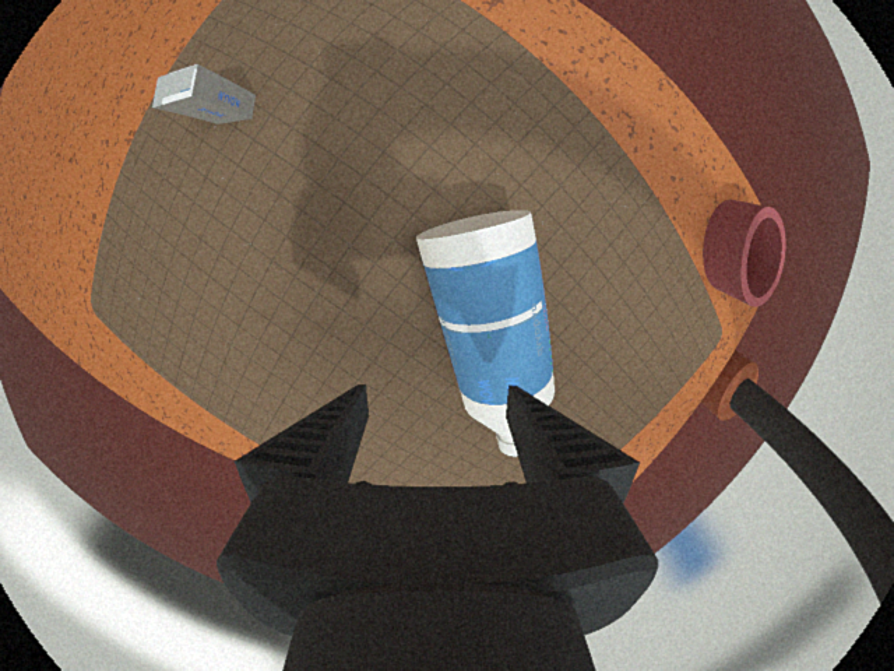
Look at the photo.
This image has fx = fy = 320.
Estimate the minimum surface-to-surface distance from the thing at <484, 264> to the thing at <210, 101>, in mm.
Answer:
139mm
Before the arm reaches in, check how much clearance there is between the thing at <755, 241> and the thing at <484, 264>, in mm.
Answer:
187mm
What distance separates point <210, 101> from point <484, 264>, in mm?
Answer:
170mm
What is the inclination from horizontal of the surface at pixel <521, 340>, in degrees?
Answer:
13°
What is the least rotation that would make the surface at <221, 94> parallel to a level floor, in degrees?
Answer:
90°
